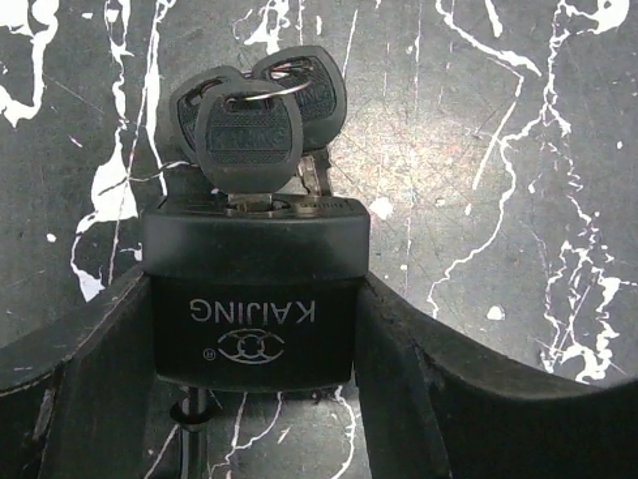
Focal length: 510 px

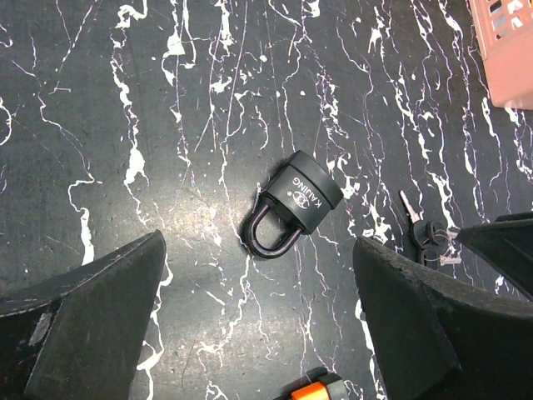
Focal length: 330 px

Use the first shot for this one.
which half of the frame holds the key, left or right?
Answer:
Left
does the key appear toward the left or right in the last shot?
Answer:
Right
